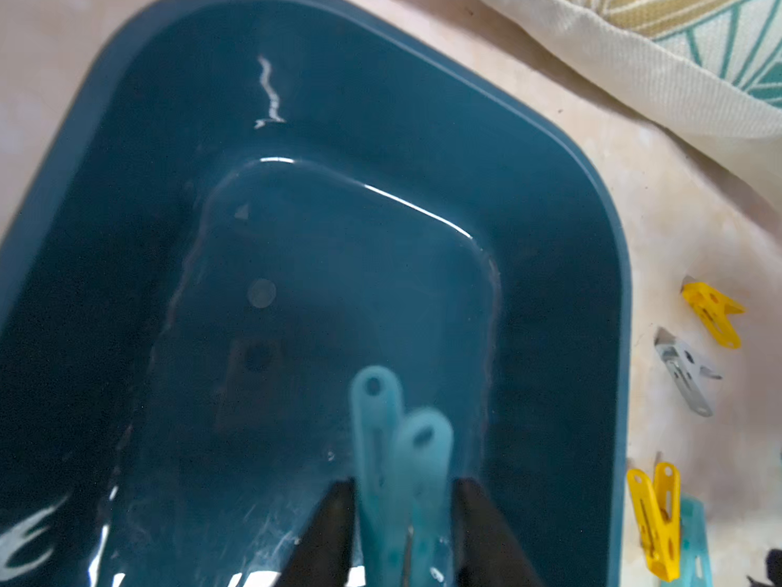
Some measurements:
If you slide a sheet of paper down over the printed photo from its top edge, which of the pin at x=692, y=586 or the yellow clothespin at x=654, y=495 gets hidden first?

The yellow clothespin

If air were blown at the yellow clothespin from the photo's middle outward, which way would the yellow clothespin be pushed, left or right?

Right

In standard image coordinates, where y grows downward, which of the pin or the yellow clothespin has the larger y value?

The pin

